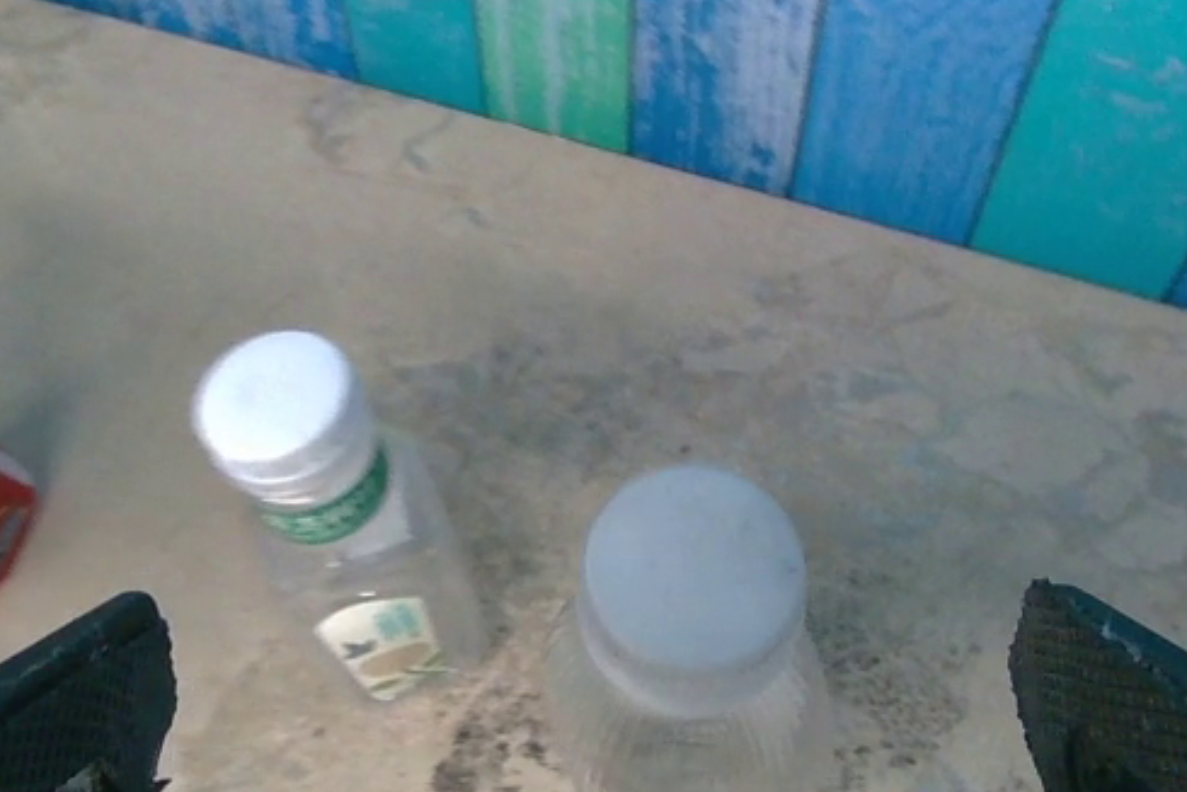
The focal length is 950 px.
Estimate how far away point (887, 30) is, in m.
0.429
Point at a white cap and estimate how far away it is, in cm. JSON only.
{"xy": [279, 408], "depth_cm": 23.5}
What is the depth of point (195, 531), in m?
0.395
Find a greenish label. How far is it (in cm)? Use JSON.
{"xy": [340, 517], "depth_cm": 25.6}
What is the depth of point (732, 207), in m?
0.498
